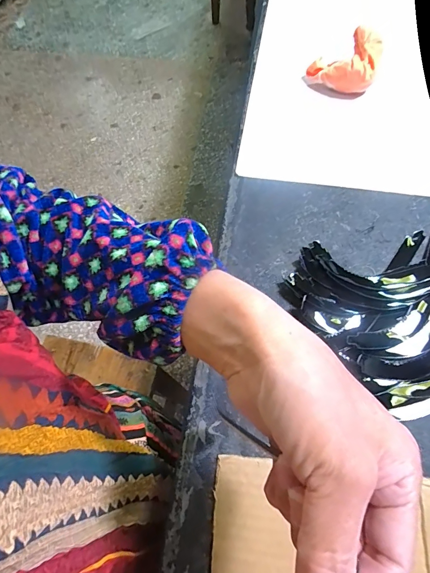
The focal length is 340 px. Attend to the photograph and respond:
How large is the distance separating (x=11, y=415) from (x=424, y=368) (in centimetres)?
34.7

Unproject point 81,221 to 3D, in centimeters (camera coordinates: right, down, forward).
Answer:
(-8.9, -4.3, 22.7)

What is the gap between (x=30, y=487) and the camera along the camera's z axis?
0.732ft

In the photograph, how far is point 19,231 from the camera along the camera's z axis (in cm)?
22.5

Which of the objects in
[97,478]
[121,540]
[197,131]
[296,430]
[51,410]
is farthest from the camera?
[197,131]

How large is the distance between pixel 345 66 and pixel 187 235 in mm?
402

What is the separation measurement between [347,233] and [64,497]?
370mm

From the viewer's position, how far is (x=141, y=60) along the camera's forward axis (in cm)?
175.8

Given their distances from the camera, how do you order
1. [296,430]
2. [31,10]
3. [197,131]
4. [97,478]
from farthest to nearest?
[31,10], [197,131], [97,478], [296,430]

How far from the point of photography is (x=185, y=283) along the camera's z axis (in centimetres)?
17.9

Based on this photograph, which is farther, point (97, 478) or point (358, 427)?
point (97, 478)

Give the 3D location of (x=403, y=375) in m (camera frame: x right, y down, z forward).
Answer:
(0.176, 0.083, 0.319)

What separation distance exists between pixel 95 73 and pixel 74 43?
33.1 cm

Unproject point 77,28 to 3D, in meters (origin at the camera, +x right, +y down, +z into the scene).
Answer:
(-0.766, -1.431, 1.897)

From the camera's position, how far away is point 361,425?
13.7cm

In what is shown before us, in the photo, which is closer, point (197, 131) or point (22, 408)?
point (22, 408)

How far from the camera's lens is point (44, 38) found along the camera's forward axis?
1916mm

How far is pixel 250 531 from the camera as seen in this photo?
27.9 cm

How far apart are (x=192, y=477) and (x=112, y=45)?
216.4 centimetres

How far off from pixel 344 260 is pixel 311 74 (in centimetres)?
28.4

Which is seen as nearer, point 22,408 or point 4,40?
point 22,408

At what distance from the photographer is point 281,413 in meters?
0.14

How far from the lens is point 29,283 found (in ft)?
0.77
